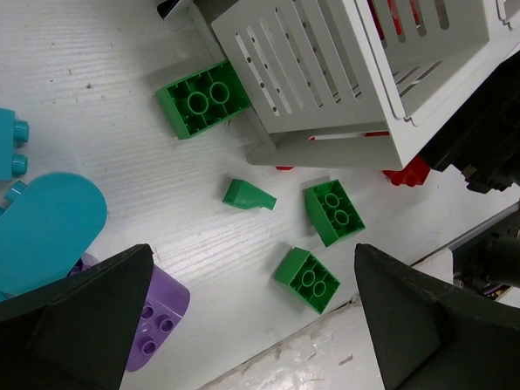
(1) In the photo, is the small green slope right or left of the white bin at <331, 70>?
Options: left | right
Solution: left
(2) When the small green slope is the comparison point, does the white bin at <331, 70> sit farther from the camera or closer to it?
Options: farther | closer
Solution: closer
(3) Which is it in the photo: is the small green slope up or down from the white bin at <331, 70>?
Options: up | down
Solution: down
